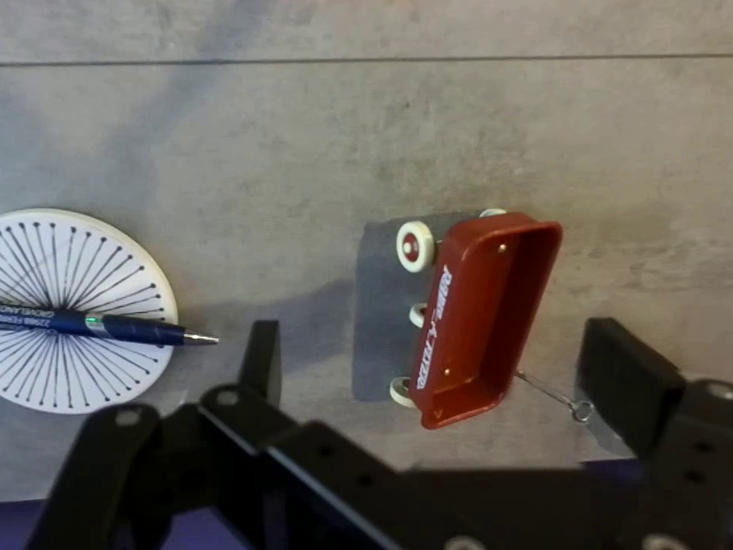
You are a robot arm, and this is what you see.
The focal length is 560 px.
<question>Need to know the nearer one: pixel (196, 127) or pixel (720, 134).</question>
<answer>Pixel (196, 127)</answer>
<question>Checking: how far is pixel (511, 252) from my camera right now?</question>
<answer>Roughly 0.226 meters</answer>
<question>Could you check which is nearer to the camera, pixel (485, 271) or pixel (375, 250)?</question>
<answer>Pixel (485, 271)</answer>
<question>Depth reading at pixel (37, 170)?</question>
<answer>Roughly 0.227 meters</answer>
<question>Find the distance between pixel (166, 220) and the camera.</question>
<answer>Roughly 0.245 meters</answer>
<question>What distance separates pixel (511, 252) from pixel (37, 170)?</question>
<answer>Roughly 0.199 meters</answer>
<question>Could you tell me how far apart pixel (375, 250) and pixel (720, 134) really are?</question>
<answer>Roughly 0.163 meters</answer>
